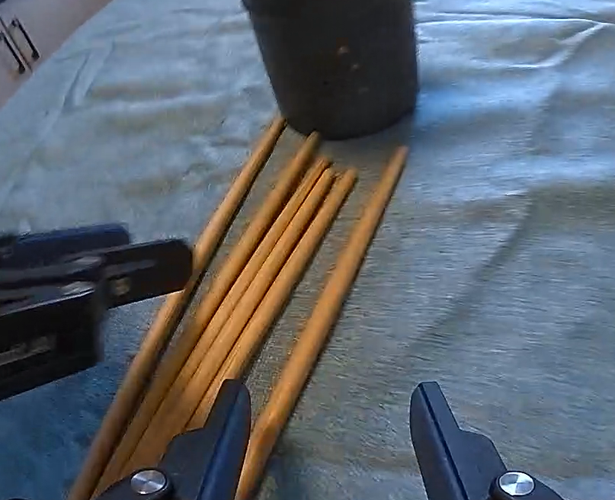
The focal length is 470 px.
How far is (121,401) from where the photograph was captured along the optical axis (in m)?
0.16

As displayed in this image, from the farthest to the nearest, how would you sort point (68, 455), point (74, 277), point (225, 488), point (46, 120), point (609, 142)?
point (46, 120) → point (609, 142) → point (68, 455) → point (74, 277) → point (225, 488)

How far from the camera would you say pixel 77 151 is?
0.922ft

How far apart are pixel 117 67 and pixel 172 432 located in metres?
0.31

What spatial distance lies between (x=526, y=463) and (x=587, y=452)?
21 millimetres

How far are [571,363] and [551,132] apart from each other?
116 millimetres

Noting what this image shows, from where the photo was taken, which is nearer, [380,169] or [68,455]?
[68,455]

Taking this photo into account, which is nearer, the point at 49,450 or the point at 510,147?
the point at 49,450

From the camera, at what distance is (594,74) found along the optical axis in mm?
216

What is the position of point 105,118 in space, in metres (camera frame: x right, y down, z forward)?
(-0.141, -0.092, 0.296)

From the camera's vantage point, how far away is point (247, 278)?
0.18m

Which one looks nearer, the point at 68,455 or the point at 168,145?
the point at 68,455

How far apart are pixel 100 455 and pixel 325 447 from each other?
8.3 centimetres

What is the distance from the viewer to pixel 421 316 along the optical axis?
6.22 inches

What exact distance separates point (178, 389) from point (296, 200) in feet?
0.30

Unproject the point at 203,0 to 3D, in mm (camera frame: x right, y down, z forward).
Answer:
(-101, -239, 395)

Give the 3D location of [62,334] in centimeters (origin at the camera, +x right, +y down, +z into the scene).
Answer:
(-5.4, 1.8, 9.1)

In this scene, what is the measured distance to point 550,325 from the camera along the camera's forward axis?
0.14 metres

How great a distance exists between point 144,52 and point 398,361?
0.33 metres

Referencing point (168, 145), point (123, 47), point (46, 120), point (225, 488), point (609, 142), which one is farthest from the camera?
point (123, 47)

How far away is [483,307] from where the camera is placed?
0.15m

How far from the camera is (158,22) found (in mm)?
389

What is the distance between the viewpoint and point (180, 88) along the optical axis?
0.29 meters
